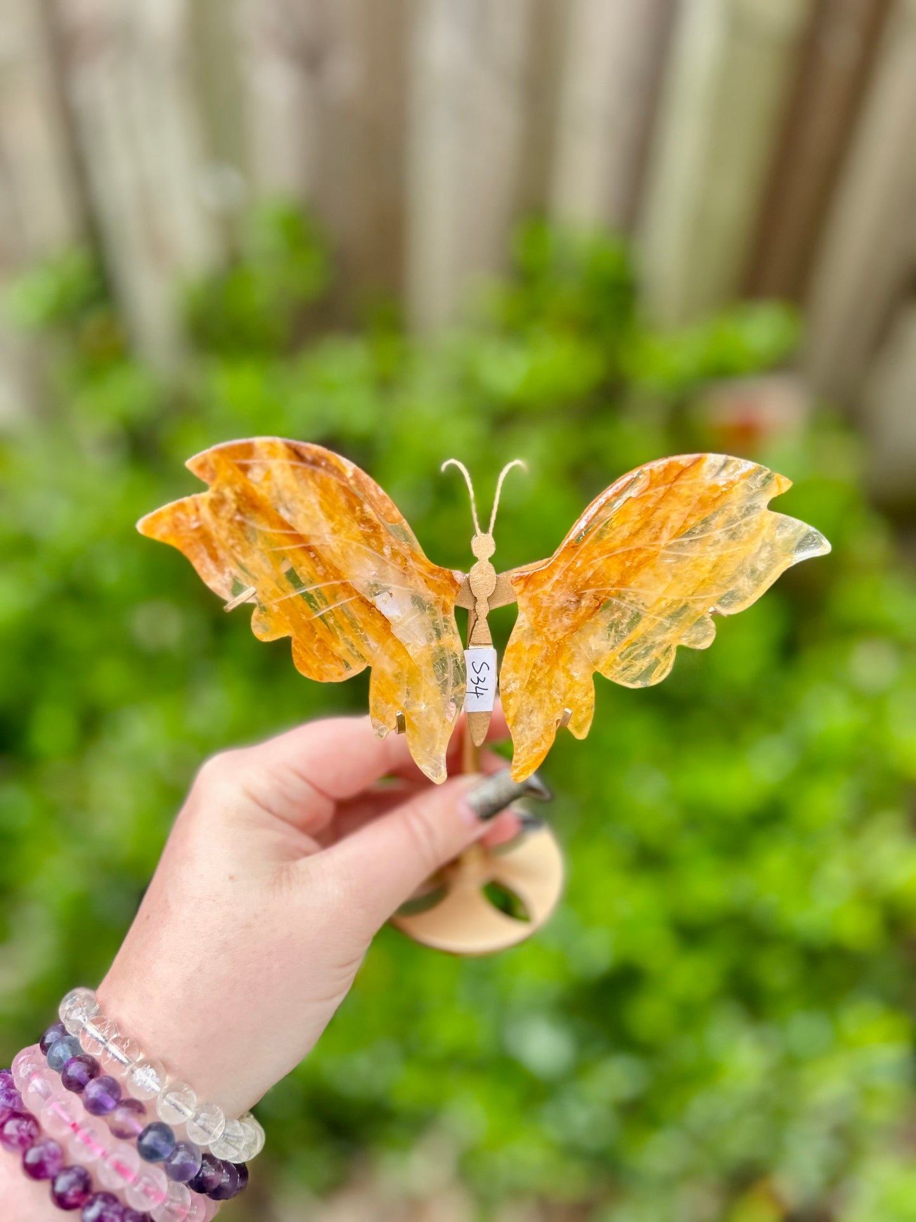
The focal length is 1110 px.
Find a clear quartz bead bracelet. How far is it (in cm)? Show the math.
Pixel: (158, 1083)
Endpoints: (60, 1004), (250, 1158)
Apparent span = sqrt((250 - 60)^2 + (1158 - 1004)^2) = 245 px
Physical span ≈ 6.3 cm
Distance = focal length * physical span / apparent span = 1110 * 6.3 / 245 = 28.5 cm
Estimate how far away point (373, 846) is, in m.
0.309
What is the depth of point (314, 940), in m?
0.294
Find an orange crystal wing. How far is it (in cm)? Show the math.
Pixel: (329, 577)
Endpoints: (204, 452), (458, 709)
Apparent span = sqrt((458 - 204)^2 + (709 - 452)^2) = 361 px
Physical span ≈ 9.6 cm
Distance = focal length * physical span / apparent span = 1110 * 9.6 / 361 = 29.5 cm
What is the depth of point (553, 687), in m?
0.305
